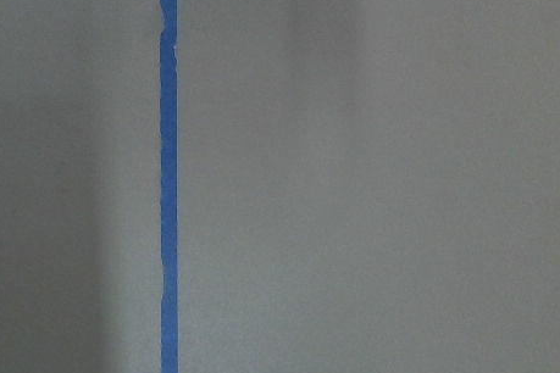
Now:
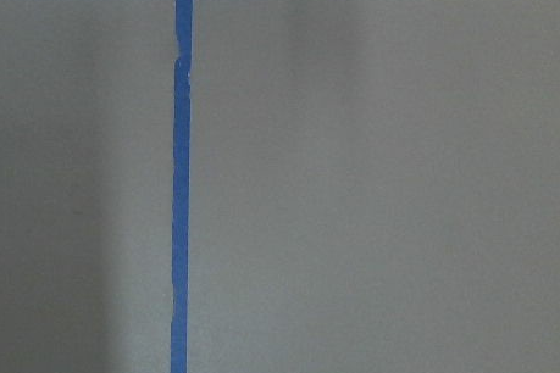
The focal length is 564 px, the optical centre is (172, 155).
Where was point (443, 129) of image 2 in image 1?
[437, 99]
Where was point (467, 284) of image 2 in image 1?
[465, 258]
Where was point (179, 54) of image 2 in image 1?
[165, 26]
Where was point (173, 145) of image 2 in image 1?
[160, 120]
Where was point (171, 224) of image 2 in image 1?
[159, 202]
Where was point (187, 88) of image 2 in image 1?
[173, 61]
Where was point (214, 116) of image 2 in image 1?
[201, 90]
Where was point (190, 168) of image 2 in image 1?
[178, 144]
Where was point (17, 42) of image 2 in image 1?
out of view
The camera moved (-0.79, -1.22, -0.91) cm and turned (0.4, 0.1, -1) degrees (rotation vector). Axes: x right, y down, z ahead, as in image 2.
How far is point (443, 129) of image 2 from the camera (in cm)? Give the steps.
Same point in image 1: (437, 99)
Lens distortion: small
Without the rotation = (437, 99) rotated by (-0.4, -0.1, 1) degrees = (437, 108)
Parallax in y = 108 − 129 = -21 px
Pixels from centre = 108 − 155 = -47 px
Depth = (focal length × move down − pixels from centre × move ahead) / parallax = (564 × (-1.22) − (-47) × (-0.91)) / (-21) = (-688.08 − 42.77) / (-21) = -730.85 / (-21) = 34.8 cm
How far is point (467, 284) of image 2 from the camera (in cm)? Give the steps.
Same point in image 1: (465, 258)
Lens distortion: small
Without the rotation = (465, 258) rotated by (-0.4, -0.1, 1) degrees = (462, 267)
Parallax in y = 267 − 284 = -17 px
Pixels from centre = 267 − 155 = 112 px
Depth = (focal length × move down − pixels from centre × move ahead) / parallax = (564 × (-1.22) − 112 × (-0.91)) / (-17) = (-688.08 − (-101.92)) / (-17) = -586.16 / (-17) = 34.5 cm
